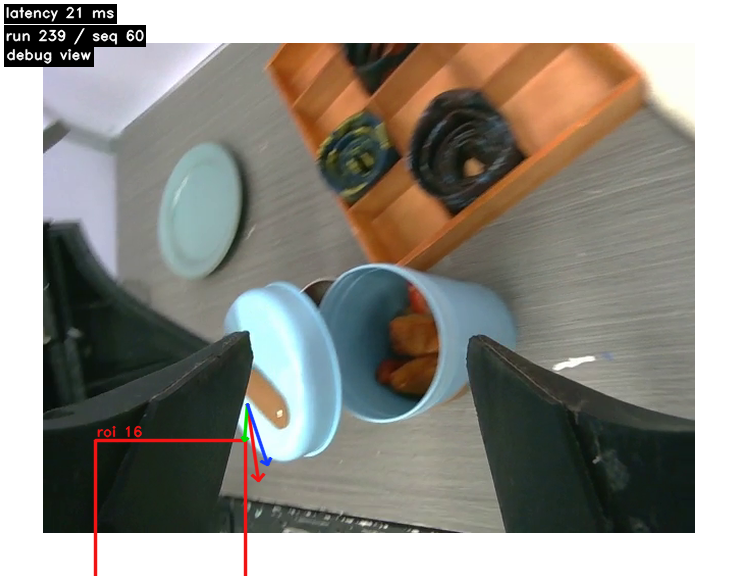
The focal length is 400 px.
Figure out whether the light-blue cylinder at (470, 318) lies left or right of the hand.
right
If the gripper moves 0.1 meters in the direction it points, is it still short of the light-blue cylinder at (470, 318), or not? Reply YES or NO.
NO
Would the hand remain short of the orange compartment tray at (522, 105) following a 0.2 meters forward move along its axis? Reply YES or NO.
YES
